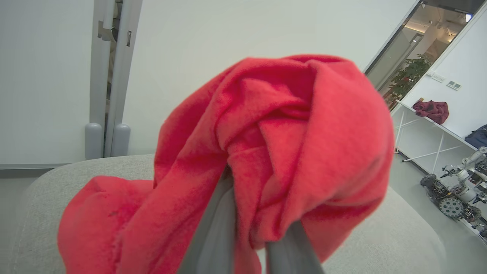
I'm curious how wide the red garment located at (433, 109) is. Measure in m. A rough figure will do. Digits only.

0.3

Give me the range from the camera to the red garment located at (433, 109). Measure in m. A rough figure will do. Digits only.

2.6

